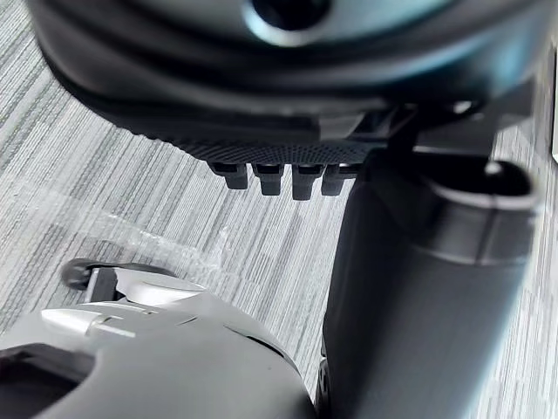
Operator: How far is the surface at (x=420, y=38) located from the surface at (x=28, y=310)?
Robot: About 665 mm
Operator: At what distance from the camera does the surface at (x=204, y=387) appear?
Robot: About 76 mm
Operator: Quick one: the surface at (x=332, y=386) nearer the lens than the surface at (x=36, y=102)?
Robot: Yes
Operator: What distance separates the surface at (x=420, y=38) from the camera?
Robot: About 36 mm
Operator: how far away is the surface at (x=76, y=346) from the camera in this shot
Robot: About 86 mm
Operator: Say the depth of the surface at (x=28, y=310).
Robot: About 456 mm
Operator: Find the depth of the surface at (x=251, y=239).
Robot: About 654 mm
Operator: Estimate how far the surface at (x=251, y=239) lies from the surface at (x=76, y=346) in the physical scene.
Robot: About 569 mm
